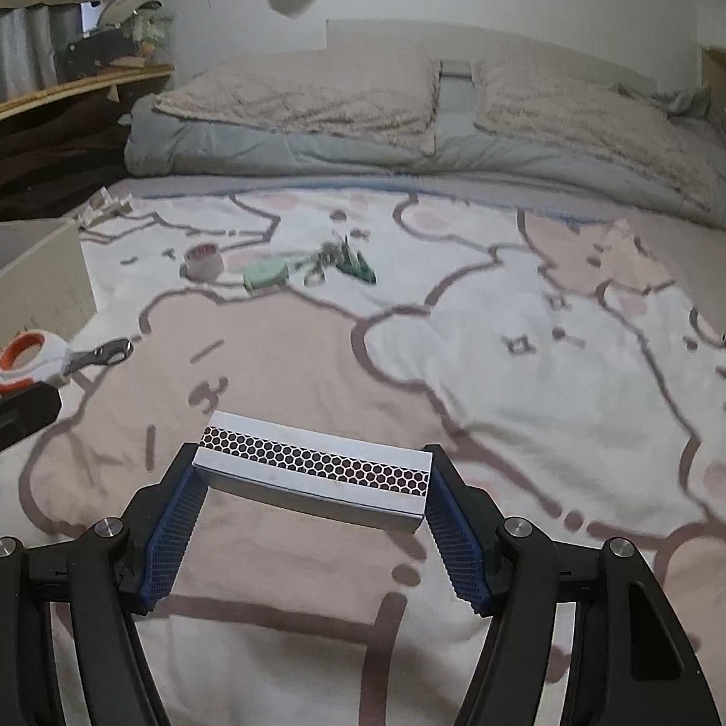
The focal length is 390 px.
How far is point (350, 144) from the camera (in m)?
0.753
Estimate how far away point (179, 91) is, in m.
0.781
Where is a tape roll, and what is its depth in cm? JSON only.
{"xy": [203, 261], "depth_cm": 41.8}
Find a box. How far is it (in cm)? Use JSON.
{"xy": [301, 470], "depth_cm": 9.7}
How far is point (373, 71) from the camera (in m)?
0.797
